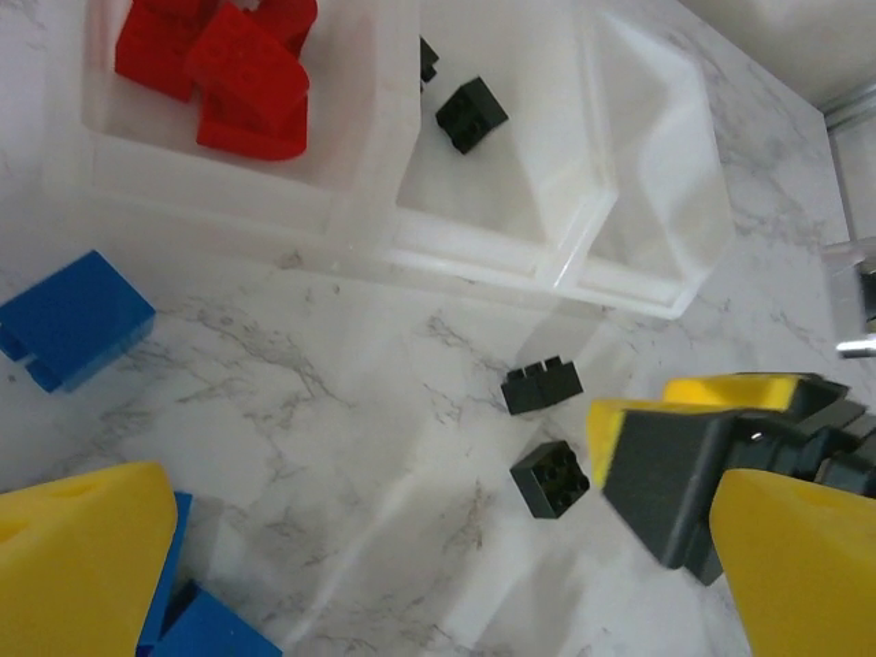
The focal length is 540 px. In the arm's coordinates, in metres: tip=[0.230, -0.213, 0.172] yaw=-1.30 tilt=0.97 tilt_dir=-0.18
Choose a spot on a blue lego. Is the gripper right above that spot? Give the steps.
Blue lego: at (77, 320)
Spot straight below the gripper: (237, 495)
Gap right in the picture ≈ -0.069 m
Gap up in the picture ≈ 0.058 m
Picture right, in the arm's axes = (cos(yaw), sin(yaw)) = (cos(-1.30), sin(-1.30)) = (0.267, -0.964)
Picture up, in the arm's axes = (-sin(yaw), cos(yaw)) = (0.964, 0.267)
Move = gap right × picture right + gap up × picture up = -0.069 × (0.267, -0.964) + 0.058 × (0.964, 0.267) = (0.037, 0.082) m
New position = tip + move = (0.230, -0.213) + (0.037, 0.082) = (0.267, -0.131) m
Distance to move = √(0.037² + 0.082²) = 0.090 m
Lined up (within 0.02 m)? 0.090 ≥ 0.02, so no
